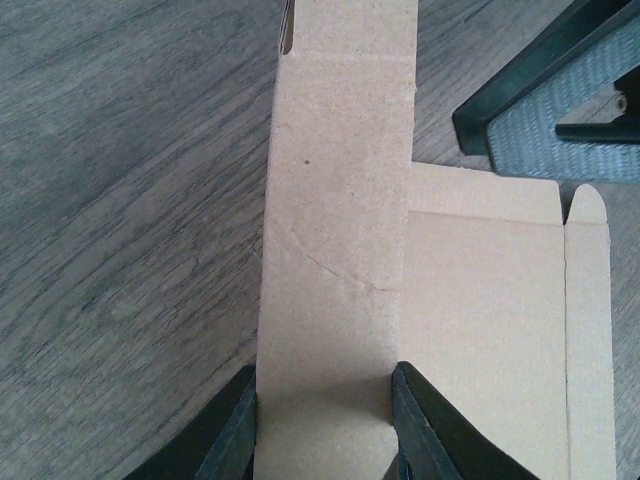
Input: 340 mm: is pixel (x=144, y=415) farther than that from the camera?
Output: no
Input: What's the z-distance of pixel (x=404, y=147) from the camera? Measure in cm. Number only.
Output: 8.0
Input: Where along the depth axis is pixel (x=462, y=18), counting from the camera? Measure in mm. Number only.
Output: 247
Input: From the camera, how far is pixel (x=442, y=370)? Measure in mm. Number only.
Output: 218
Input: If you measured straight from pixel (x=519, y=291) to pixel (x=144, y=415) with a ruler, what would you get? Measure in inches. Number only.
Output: 8.5
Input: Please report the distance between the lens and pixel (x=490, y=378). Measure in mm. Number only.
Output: 223
